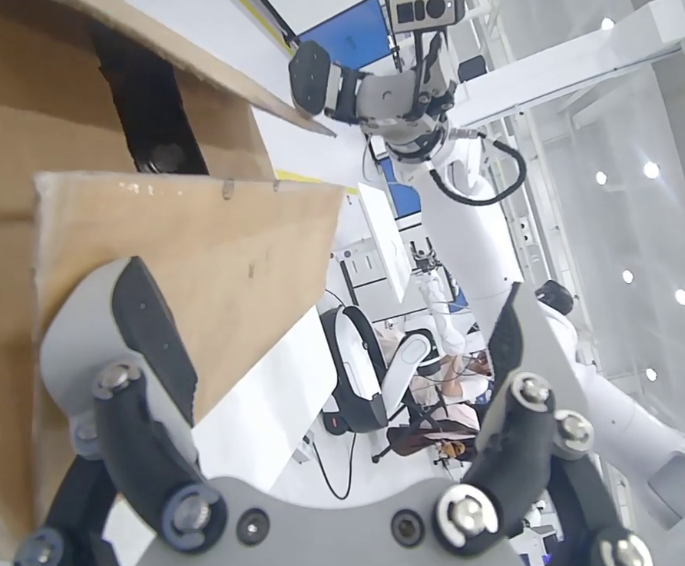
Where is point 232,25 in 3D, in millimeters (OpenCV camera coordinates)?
(-788, -1837, 2472)

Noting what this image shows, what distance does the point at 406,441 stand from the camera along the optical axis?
109.12 inches

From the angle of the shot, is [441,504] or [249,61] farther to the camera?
[249,61]

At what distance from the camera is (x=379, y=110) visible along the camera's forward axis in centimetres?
32.6

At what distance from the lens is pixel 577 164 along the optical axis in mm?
5695

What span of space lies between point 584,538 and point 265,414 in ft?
1.674

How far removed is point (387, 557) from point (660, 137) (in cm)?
623.4

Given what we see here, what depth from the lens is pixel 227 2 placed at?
2.463 m

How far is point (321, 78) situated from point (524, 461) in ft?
1.070

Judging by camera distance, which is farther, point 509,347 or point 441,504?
point 509,347

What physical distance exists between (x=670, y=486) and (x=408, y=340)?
66.18 inches

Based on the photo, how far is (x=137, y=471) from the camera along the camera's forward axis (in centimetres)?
6.7

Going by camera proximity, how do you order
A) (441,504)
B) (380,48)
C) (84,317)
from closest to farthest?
(441,504) → (84,317) → (380,48)

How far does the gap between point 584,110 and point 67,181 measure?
22.656ft

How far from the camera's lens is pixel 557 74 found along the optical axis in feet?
14.742

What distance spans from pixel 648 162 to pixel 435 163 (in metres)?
6.072

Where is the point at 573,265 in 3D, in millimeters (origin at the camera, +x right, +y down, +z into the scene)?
(3747, -281, 5987)

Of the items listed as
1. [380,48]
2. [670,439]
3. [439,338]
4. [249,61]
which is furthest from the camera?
[380,48]

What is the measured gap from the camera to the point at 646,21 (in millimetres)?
3594

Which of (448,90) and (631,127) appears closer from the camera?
(448,90)

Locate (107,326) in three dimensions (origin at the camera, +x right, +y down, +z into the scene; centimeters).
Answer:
(-5.5, 1.0, 8.4)

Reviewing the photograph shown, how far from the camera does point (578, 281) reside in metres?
6.056

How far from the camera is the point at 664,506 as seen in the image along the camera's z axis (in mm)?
429
